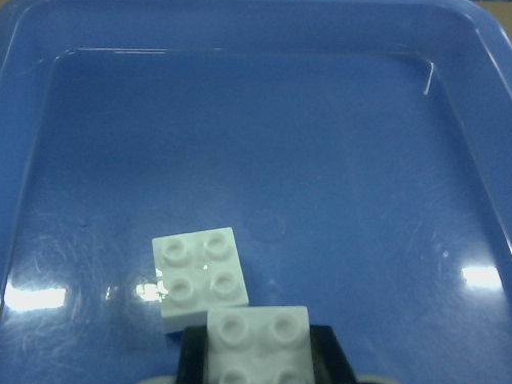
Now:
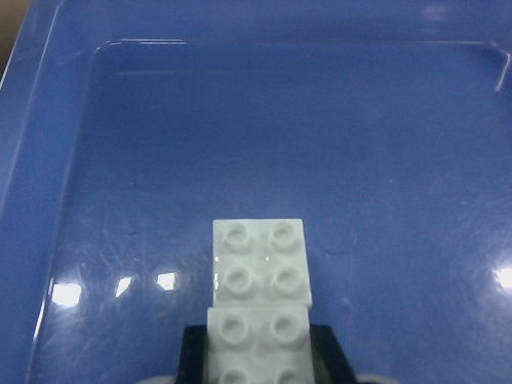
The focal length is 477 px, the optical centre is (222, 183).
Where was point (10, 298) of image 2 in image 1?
out of view
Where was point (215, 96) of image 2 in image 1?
[166, 101]
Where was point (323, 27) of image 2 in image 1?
[266, 38]
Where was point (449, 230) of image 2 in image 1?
[368, 221]
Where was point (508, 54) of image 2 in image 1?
[431, 63]
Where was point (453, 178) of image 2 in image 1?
[375, 175]
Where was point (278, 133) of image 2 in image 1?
[221, 135]
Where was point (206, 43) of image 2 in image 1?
[159, 52]
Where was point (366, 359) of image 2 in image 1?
hidden
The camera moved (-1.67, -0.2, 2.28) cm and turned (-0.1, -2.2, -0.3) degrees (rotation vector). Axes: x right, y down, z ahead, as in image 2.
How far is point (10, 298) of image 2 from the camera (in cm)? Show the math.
Match in image 1: out of view, so can't triangulate
Depth by eye ≈ 16.4 cm
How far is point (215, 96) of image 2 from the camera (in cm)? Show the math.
Match in image 1: (166, 101)
Lens distortion: small
Without the rotation = (166, 101) rotated by (0.1, 2.2, 0.3) degrees = (185, 100)
Parallax in x = 185 - 215 = -30 px
Pixels from centre = 185 - 222 = -37 px
Depth = (focal length * move right - pixels from centre * move ahead) / parallax = (477 * (-1.67) - (-37) * 2.28) / (-30) = (-796.59 - (-84.36)) / (-30) = -712.23 / (-30) = 23.7 cm
